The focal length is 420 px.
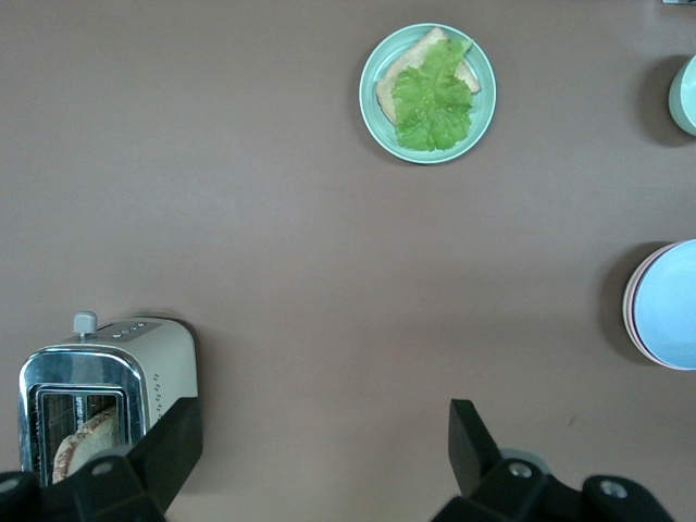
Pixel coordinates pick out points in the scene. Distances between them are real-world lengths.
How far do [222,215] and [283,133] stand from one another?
15.6 centimetres

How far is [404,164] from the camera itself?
0.638m

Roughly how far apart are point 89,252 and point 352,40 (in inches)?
20.36

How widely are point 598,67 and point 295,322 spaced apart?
598 mm

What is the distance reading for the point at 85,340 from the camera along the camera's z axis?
0.504 metres

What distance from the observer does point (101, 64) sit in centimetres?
62.5

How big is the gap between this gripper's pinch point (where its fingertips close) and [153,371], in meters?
0.433

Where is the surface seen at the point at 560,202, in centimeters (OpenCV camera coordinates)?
(32.0, -9.6, 64.2)

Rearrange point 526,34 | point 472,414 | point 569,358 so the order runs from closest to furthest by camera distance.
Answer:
point 472,414 < point 526,34 < point 569,358

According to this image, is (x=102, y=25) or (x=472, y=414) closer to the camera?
(x=472, y=414)

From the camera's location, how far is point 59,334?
2.179ft

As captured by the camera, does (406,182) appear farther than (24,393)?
Yes

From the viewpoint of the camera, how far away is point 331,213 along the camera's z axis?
2.115ft

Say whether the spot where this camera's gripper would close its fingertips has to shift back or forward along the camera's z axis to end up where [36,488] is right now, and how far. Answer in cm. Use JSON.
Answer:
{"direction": "back", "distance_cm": 5.9}

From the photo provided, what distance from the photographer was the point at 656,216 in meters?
0.644

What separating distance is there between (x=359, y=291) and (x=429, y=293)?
108 mm

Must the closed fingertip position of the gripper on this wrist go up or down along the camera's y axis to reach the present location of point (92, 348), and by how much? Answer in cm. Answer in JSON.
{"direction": "down", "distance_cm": 3.4}

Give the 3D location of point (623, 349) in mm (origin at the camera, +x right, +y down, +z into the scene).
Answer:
(433, 133, 664)

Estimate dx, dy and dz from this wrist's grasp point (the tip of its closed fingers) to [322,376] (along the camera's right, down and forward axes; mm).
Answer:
(-36, 114, 505)

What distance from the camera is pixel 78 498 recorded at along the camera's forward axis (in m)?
0.097

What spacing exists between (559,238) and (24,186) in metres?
0.828

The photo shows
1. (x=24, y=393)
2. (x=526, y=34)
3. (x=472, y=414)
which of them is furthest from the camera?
(x=526, y=34)

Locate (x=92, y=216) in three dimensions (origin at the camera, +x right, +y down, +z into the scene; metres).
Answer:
(-0.400, -0.075, 0.647)

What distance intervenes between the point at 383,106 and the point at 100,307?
53.5cm

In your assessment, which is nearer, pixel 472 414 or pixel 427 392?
pixel 472 414

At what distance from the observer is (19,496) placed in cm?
9.7

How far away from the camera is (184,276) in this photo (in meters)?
0.655
